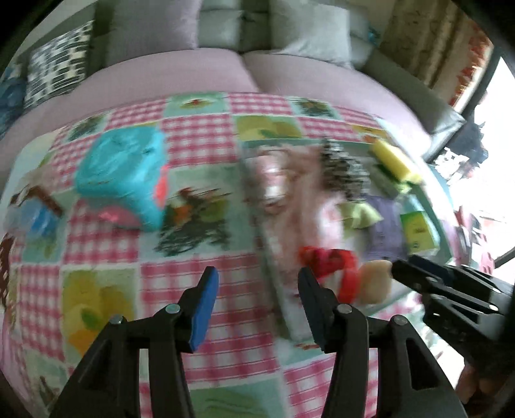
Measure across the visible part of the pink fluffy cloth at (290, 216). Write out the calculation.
Actual size ≈ 7.8 cm
Endpoints: (265, 221), (338, 208)
Size in the image = √((338 − 265)² + (221 − 208)²) = 74 px
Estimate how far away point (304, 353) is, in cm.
15.6
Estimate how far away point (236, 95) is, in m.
0.343
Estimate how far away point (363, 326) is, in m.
0.062
